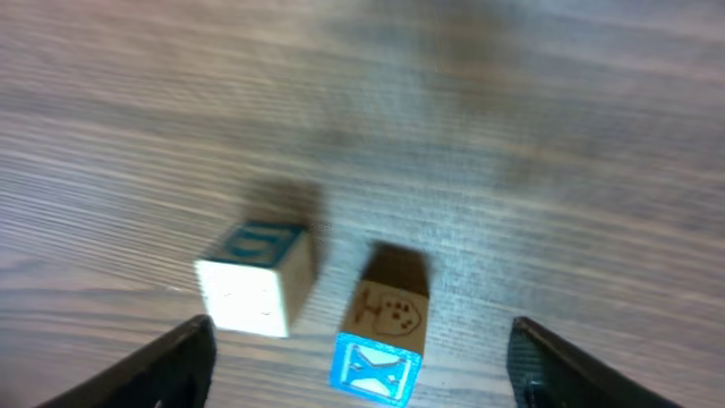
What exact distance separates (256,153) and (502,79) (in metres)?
0.087

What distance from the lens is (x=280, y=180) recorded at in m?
0.139

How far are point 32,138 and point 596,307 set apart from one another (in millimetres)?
240

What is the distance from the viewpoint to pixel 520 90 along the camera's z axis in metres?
0.108

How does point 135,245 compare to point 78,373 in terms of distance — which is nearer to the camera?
point 135,245

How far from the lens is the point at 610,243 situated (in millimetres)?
120

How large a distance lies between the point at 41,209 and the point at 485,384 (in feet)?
0.735

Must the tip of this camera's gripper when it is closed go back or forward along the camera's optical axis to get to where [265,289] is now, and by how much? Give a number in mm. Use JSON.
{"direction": "forward", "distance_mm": 29}

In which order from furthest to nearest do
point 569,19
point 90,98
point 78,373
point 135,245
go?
point 78,373 → point 135,245 → point 90,98 → point 569,19

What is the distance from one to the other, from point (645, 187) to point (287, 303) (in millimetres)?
121

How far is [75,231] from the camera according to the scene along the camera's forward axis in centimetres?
17.9

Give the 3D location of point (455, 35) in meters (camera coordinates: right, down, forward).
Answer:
(0.028, -0.048, 0.106)

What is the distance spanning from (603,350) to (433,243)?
0.252 ft

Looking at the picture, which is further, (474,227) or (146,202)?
(146,202)

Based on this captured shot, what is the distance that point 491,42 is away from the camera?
0.342 feet

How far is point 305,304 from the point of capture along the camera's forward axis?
147mm

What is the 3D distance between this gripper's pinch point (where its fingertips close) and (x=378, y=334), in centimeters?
3.2

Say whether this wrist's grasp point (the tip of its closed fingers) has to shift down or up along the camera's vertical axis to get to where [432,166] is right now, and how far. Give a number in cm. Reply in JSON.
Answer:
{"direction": "up", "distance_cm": 4.7}

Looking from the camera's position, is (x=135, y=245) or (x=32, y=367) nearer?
(x=135, y=245)

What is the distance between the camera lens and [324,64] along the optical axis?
0.118 meters

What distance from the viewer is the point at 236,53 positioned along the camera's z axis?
12.3cm

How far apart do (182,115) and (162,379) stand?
99 millimetres

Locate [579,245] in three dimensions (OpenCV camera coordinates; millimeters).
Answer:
(74, 14, 123)

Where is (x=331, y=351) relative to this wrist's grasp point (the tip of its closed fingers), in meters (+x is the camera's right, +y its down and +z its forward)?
(-0.013, 0.035, 0.077)

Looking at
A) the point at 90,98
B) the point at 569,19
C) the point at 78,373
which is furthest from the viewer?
the point at 78,373

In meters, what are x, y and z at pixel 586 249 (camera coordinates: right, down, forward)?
(0.076, 0.016, 0.123)

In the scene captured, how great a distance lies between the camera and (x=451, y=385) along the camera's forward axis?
0.163m
